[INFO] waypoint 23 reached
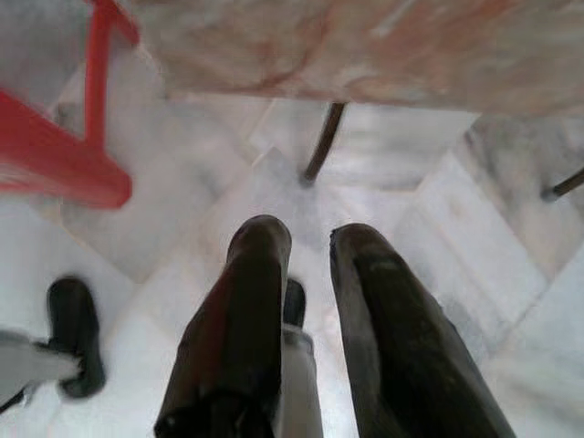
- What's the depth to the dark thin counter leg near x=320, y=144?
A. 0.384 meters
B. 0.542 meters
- B
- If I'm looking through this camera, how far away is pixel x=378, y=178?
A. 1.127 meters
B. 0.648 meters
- B
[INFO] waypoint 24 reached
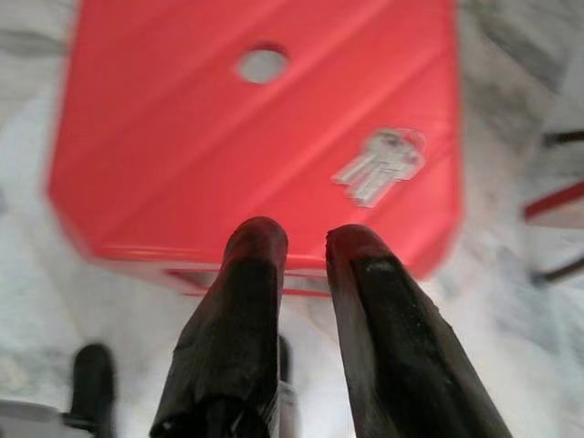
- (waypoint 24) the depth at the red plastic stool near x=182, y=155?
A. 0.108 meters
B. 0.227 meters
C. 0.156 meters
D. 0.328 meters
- B
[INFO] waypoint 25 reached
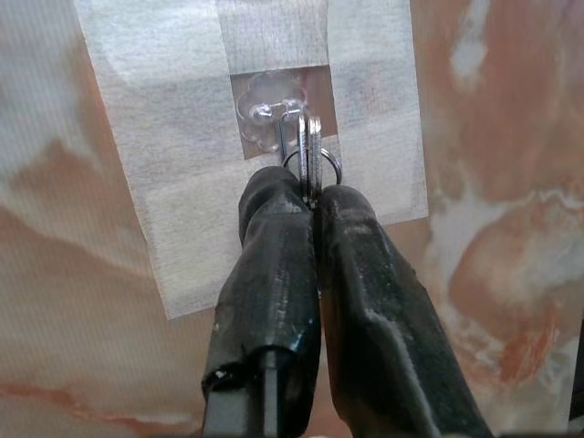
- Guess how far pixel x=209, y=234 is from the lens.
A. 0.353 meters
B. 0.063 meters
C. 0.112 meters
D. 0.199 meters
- C
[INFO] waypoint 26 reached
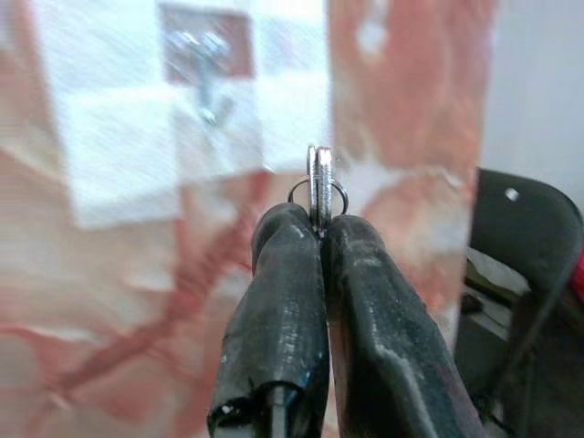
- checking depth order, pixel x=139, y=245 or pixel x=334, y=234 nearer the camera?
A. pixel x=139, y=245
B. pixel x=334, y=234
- B
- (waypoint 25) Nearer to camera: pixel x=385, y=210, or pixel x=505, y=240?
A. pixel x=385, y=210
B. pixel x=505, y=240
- A
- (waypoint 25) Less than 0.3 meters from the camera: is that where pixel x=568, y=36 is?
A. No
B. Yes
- B
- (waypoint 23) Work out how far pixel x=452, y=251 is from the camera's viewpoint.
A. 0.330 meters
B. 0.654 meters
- B
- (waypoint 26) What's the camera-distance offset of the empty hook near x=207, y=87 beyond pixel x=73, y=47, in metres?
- 0.022 meters
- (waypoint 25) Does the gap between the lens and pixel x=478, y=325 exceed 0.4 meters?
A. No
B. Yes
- A
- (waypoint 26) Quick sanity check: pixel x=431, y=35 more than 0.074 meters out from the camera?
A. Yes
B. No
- A
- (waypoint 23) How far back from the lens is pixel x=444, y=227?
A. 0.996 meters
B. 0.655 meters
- B
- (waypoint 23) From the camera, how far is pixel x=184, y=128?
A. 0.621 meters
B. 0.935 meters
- A
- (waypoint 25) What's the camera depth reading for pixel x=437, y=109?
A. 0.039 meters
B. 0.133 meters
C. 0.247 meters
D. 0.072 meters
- B
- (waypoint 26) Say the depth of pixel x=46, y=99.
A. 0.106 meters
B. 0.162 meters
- A
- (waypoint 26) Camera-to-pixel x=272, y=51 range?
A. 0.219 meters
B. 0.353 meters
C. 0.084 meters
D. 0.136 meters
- D
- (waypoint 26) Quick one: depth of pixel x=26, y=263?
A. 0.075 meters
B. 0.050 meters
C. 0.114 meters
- C
